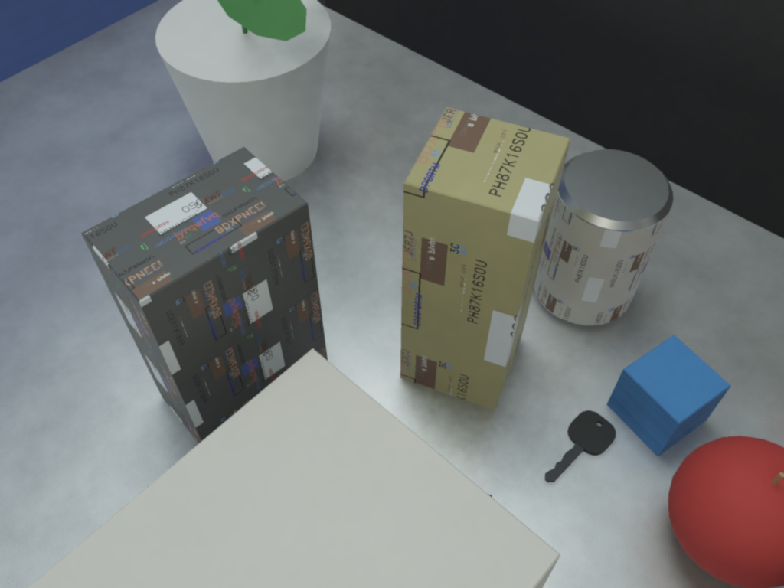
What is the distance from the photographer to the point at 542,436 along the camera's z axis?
19.14 inches

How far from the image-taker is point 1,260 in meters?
0.578

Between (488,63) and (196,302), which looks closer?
(196,302)

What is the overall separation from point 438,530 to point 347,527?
1.72 inches

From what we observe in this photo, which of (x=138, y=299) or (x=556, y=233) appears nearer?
(x=138, y=299)

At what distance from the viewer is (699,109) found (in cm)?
75.2

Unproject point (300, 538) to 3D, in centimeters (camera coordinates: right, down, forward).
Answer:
(-4.4, 11.7, 35.4)

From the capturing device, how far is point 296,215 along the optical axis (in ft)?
1.263

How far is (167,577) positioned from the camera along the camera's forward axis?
1.124ft

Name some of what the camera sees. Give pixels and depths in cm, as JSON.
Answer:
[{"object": "box", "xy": [473, 250], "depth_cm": 38.3}, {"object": "block", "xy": [667, 394], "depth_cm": 45.2}]

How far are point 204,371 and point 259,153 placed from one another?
23.7 centimetres

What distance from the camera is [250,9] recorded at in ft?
1.380

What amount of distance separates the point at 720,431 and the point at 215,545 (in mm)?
333

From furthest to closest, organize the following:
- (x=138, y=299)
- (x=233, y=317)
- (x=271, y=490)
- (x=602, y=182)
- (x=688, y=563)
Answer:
(x=602, y=182), (x=688, y=563), (x=233, y=317), (x=271, y=490), (x=138, y=299)

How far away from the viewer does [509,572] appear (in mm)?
344

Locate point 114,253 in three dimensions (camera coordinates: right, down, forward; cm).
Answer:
(-13.6, -2.0, 36.3)

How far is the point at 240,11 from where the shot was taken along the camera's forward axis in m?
0.421

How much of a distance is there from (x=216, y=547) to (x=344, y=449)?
7.8cm
